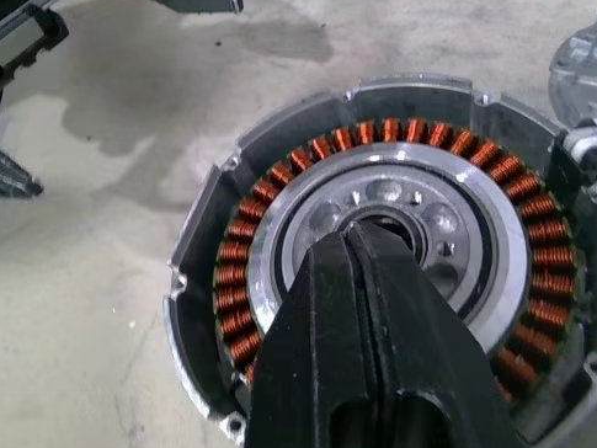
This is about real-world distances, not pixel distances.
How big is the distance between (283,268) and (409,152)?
1.66 inches

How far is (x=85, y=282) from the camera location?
156 millimetres

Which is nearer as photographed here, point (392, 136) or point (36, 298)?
point (392, 136)

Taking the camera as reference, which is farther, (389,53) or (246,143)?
(389,53)

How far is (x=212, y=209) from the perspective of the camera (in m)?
0.126

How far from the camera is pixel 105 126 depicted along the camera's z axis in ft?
0.631

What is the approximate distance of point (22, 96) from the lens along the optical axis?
217 mm

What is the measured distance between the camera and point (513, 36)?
16.1 centimetres

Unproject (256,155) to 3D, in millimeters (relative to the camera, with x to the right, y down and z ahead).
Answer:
(-11, -19, 133)

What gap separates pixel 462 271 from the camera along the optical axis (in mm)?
104

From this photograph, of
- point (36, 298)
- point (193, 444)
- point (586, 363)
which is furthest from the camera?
point (36, 298)

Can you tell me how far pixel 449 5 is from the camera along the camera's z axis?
0.177 m

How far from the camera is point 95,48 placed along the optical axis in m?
0.222

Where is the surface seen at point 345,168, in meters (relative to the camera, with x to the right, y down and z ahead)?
(0.012, -0.014, 0.123)

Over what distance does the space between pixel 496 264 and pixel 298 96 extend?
99 millimetres

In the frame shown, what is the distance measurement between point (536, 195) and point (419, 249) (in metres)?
0.029

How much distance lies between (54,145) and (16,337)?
8.0 centimetres

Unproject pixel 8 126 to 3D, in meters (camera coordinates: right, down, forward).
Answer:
(-0.126, -0.042, 0.208)

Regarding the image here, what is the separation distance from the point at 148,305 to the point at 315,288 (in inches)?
3.42

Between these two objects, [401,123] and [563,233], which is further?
[401,123]

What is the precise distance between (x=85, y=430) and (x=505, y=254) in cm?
11.4

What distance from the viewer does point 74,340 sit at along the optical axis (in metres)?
0.145

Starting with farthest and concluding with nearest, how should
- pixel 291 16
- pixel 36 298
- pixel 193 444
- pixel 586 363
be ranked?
pixel 291 16 > pixel 36 298 > pixel 193 444 > pixel 586 363
